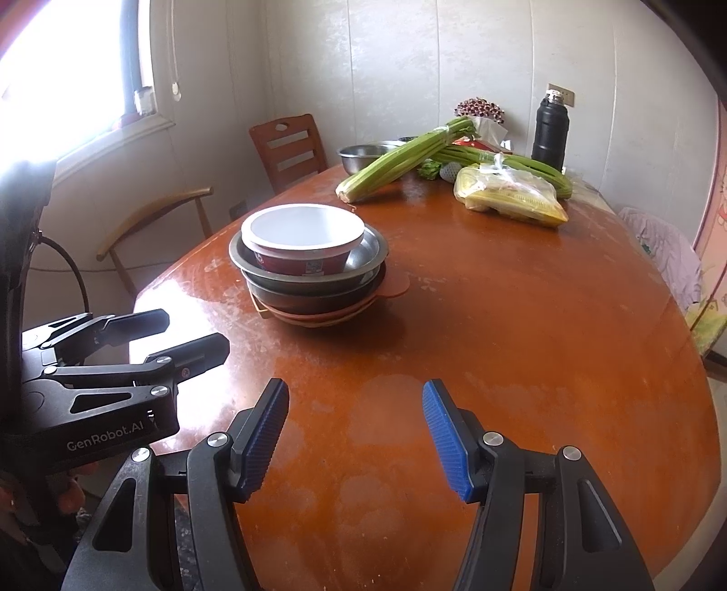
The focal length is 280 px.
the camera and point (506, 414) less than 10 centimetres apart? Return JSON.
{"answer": false}

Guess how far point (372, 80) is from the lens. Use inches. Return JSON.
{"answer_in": 36.7}

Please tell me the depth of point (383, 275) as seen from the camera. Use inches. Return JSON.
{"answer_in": 9.9}

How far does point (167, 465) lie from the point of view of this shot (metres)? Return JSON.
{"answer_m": 0.063}

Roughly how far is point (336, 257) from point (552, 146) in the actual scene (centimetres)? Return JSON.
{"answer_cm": 75.4}

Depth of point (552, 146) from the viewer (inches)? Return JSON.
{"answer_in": 20.9}

